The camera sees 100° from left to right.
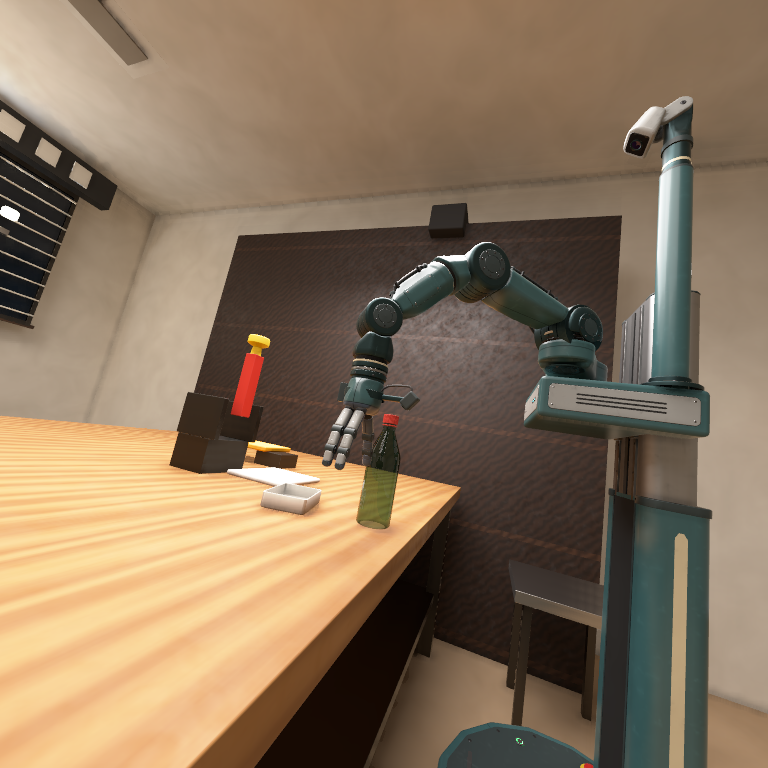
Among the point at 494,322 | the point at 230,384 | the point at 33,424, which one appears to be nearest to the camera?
the point at 33,424

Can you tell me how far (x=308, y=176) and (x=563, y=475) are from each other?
9.722 ft

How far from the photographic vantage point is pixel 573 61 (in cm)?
166.3

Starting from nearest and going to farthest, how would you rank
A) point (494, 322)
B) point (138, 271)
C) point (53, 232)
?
1. point (494, 322)
2. point (53, 232)
3. point (138, 271)

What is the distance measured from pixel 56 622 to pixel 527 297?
704 millimetres

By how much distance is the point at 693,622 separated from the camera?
1.749ft

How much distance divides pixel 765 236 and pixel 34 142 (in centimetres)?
523.8

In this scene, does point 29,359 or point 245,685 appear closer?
point 245,685

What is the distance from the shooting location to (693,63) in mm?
1586

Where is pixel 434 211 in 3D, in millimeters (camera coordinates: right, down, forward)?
(320, -1095, 2029)

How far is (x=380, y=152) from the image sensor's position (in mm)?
2398

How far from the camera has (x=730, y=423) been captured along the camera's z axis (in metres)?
1.75

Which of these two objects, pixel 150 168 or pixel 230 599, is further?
pixel 150 168

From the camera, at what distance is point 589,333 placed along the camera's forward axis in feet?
2.03

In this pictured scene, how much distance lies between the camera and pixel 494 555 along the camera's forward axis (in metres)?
1.60

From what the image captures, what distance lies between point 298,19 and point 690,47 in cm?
195.6

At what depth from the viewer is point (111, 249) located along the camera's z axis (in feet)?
11.17

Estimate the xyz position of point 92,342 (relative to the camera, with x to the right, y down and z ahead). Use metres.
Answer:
(-3.047, -0.434, 3.341)

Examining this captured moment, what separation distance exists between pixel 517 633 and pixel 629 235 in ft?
7.98

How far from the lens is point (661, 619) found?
54.6 cm

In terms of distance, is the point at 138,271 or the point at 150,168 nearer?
the point at 150,168

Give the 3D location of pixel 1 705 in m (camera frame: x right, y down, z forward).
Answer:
(-0.199, 0.167, 0.166)

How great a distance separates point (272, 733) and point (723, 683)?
98.05 inches
